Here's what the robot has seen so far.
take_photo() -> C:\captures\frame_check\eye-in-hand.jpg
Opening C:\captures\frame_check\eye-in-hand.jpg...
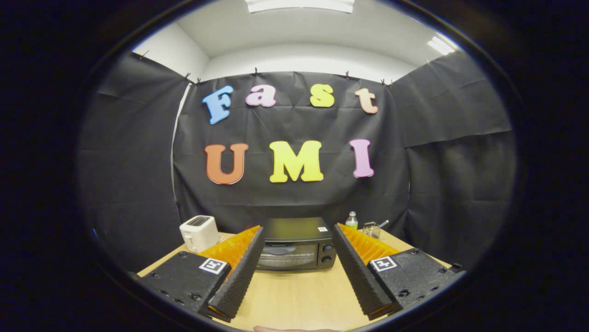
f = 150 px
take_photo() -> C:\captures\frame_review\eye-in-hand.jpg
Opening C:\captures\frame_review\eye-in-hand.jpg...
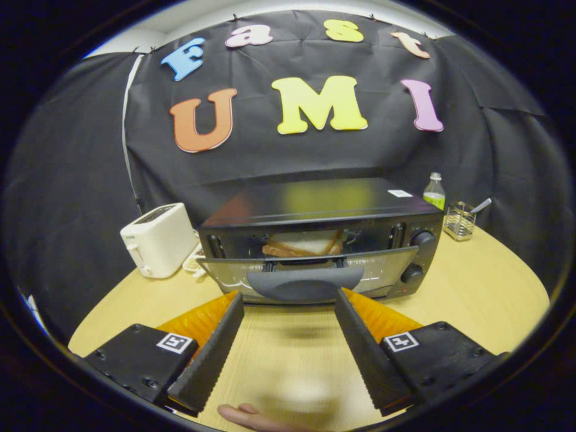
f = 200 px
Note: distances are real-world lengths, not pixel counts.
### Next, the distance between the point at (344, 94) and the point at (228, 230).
0.752 metres

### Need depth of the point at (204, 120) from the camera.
0.674 metres

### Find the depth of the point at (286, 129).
0.664 metres

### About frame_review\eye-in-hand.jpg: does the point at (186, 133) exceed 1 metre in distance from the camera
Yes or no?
no

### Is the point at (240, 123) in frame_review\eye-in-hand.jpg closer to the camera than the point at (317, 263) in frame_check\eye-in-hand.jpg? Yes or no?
no

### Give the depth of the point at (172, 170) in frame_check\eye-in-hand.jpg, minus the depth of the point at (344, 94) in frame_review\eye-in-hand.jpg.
0.232 metres

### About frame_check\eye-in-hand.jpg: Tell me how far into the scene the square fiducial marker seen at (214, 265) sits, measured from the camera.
0.059 metres

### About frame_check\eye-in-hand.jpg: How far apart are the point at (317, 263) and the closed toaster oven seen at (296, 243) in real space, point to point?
0.128 metres

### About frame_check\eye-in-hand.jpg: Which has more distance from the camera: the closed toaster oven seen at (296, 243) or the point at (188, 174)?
the point at (188, 174)

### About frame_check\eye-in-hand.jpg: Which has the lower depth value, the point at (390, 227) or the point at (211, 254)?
the point at (211, 254)

